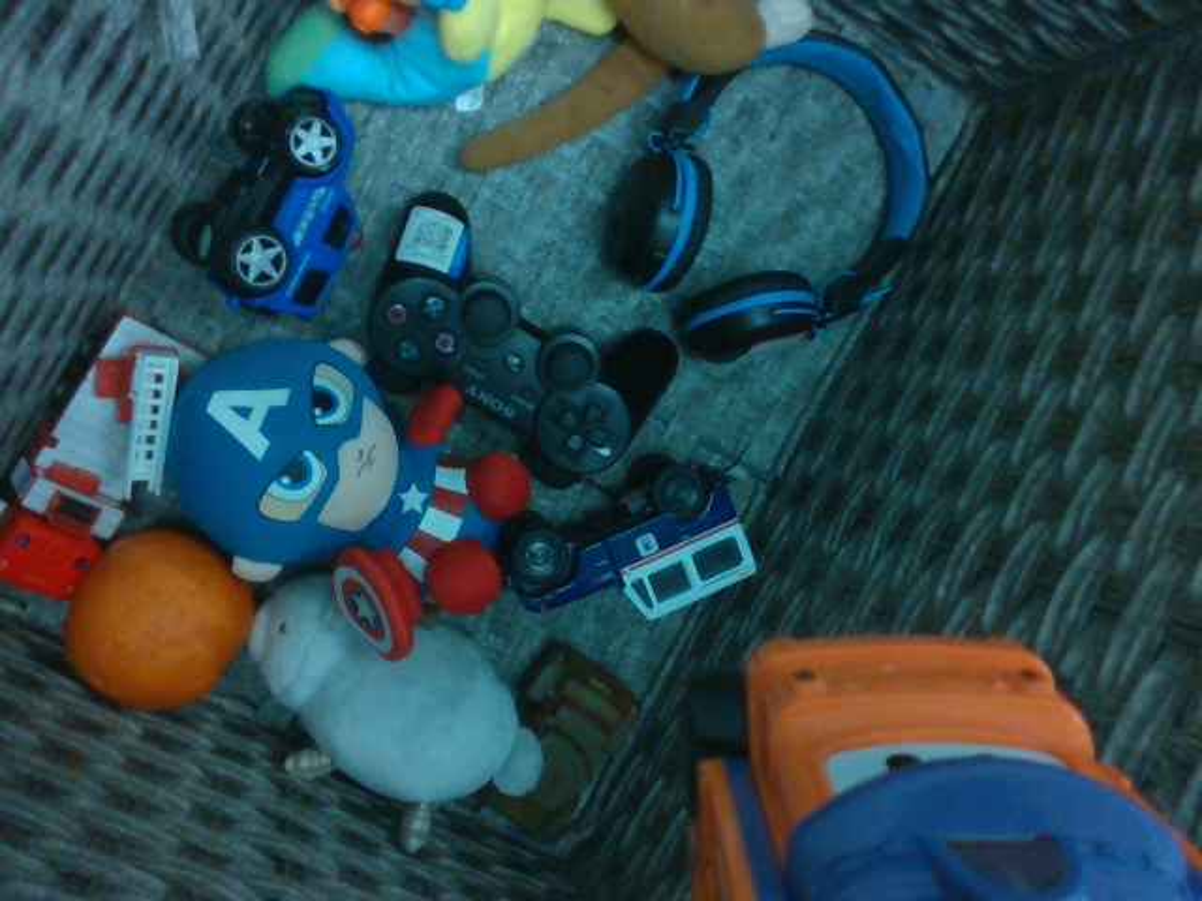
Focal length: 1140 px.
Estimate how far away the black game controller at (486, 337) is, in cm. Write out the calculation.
True size ≈ 13.3 cm
Opposite edges: (383, 271), (636, 433)
Size in pixels = √((636 - 383)² + (433 - 271)²) = 300 px
Distance from the camera = focal length × true size / size in pixels = 1140 × 13.3 / 300 = 50.5 cm
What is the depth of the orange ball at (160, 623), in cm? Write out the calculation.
True size ≈ 6.6 cm
Opposite edges: (88, 572), (224, 669)
Size in pixels = √((224 - 88)² + (669 - 572)²) = 167 px
Distance from the camera = focal length × true size / size in pixels = 1140 × 6.6 / 167 = 45.1 cm
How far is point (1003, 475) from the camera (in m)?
0.427
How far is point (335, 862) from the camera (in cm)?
44.6
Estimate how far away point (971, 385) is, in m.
0.471
